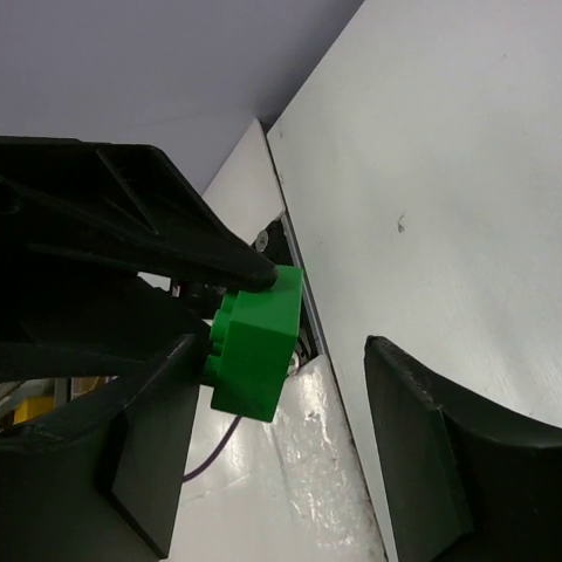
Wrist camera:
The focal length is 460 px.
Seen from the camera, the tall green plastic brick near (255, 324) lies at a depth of 123 mm.
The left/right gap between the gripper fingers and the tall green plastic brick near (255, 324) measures 7 mm to the left.
